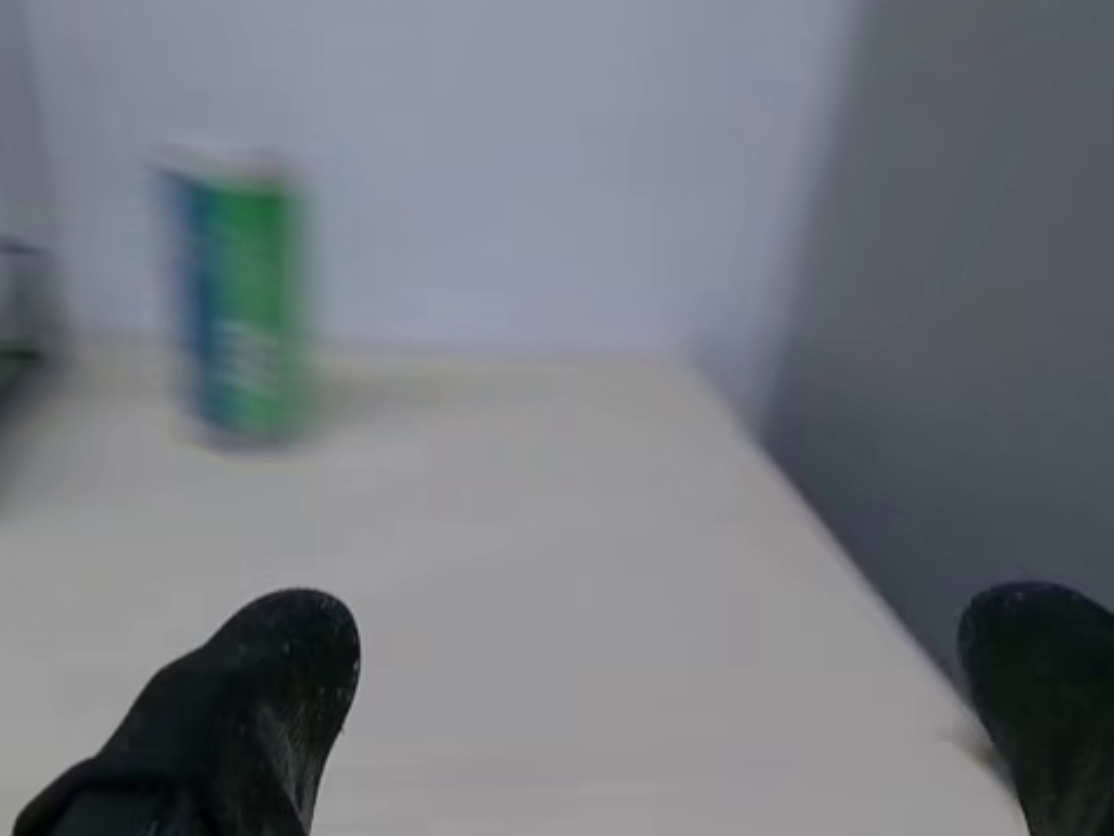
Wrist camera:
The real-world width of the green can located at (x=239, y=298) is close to 2.3 inches.
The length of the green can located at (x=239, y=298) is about 5.2 inches.
